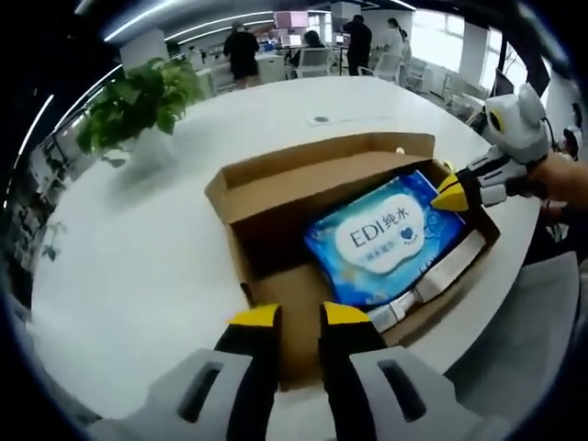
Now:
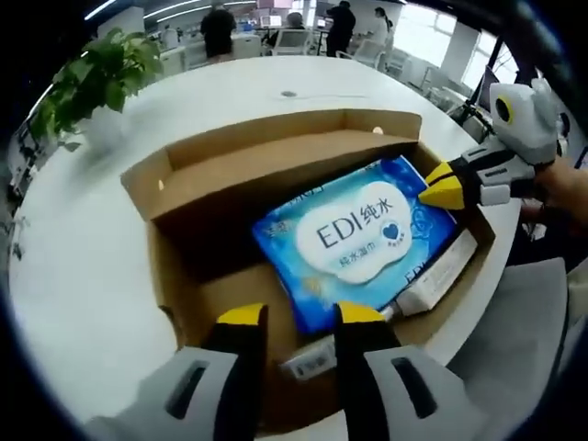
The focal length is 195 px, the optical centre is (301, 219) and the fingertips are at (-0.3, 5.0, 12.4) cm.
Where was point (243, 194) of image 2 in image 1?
[293, 208]
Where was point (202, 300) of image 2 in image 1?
[263, 291]
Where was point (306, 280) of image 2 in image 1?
[342, 271]
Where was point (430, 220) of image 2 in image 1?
[441, 223]
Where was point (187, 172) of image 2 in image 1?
[245, 189]
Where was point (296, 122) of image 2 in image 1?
[330, 147]
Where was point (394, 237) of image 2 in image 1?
[409, 237]
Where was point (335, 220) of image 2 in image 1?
[364, 226]
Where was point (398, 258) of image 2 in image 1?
[413, 254]
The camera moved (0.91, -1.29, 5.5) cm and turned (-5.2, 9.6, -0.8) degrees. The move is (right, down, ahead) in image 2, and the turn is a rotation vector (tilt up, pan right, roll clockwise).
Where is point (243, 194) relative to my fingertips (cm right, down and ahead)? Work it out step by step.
Match in image 1: (293, 208)
Lens distortion: too large to triangulate
Depth ≈ 13.9 cm
Right of the camera ≈ -4.3 cm
Down from the camera ≈ -1.8 cm
Offset = (right, down, depth) - fingertips = (-4.3, -1.8, 13.9) - (-0.3, 5.0, 12.4) = (-4.0, -6.8, 1.5) cm
Would the fingertips close on that exact spot? no
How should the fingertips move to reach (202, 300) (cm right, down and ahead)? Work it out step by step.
Match in image 1: (263, 291)
Lens distortion: too large to triangulate
Depth ≈ 14.9 cm
Right of the camera ≈ -8.9 cm
Down from the camera ≈ 7.4 cm
Offset = (right, down, depth) - fingertips = (-8.9, 7.4, 14.9) - (-0.3, 5.0, 12.4) = (-8.6, 2.4, 2.5) cm
Would the fingertips close on that exact spot? no
